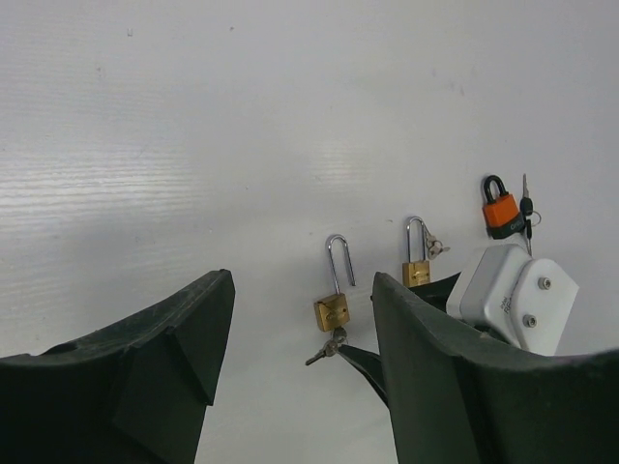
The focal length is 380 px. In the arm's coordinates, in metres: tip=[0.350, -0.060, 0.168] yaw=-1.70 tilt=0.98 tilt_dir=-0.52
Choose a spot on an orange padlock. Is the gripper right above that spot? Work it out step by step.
Orange padlock: pixel (500, 209)
Spot straight below the gripper: (206, 253)
Error right in the picture ≈ 0.334 m
Error up in the picture ≈ 0.045 m
Picture right, in the arm's axes = (cos(yaw), sin(yaw)) = (cos(-1.70), sin(-1.70)) = (-0.129, -0.992)
Picture up, in the arm's axes = (-sin(yaw), cos(yaw)) = (0.992, -0.129)
Move = error right × picture right + error up × picture up = 0.334 × (-0.129, -0.992) + 0.045 × (0.992, -0.129) = (0.002, -0.337) m
Goal = tip + move = (0.350, -0.060) + (0.002, -0.337) = (0.352, -0.397) m
Length of the move = √(0.002² + (-0.337)²) = 0.337 m
Lined up (within 0.02 m)? 0.337 ≥ 0.02, so no
